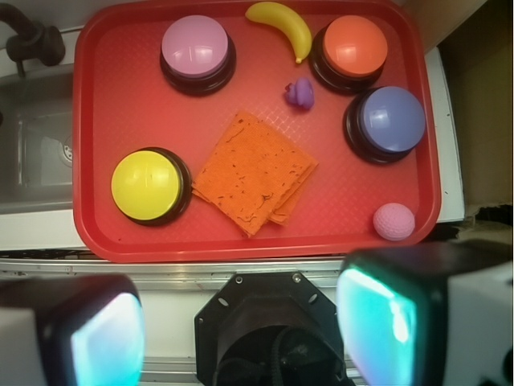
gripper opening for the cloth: 11 centimeters.
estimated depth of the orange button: 28 centimeters.
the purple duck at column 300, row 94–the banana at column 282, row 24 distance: 9 centimeters.
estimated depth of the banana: 30 centimeters.
